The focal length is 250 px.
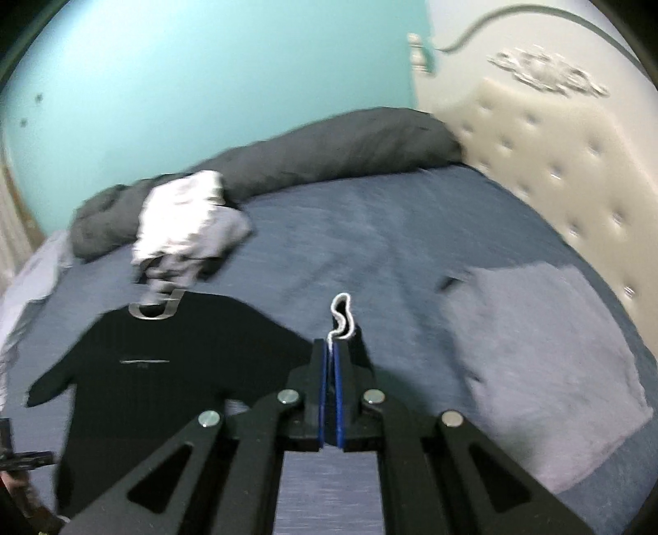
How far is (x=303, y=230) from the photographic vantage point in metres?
0.637

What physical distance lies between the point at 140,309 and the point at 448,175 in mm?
950

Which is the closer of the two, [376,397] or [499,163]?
[376,397]

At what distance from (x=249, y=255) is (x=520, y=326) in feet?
1.886

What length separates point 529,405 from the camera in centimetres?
17.0

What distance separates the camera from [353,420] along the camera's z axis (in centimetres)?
7.3

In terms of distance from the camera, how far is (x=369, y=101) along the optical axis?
928 millimetres

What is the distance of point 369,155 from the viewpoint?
73.5 cm

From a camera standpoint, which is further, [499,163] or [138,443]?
[499,163]

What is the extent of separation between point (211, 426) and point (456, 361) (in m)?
0.338

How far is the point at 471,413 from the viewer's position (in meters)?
0.251

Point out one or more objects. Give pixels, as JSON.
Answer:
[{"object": "tufted cream headboard", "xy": [576, 165]}]

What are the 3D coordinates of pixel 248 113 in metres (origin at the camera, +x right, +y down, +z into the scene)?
(-0.365, -0.769, 0.915)

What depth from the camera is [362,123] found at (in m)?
0.742

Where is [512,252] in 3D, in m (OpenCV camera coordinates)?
(0.376, -0.065, 0.418)

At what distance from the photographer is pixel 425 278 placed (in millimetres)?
441

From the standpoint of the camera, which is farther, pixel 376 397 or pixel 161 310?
pixel 161 310

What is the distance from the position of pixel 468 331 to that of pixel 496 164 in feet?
1.979
